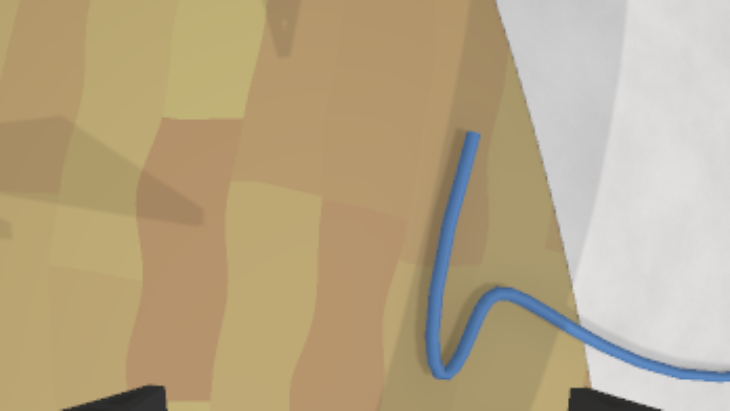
Is point [676, 124] more than 62 cm from where the picture was taken?
(A) No
(B) Yes
A

depth from camera for point [720, 63]
(A) 19.7 cm
(B) 29.1 cm
B

How far away does point [166, 221] sit from the point where this was shot?
(A) 39.6 cm
(B) 23.5 cm
B

Range to point [494, 17]?
(A) 26.0 cm
(B) 15.4 cm
A

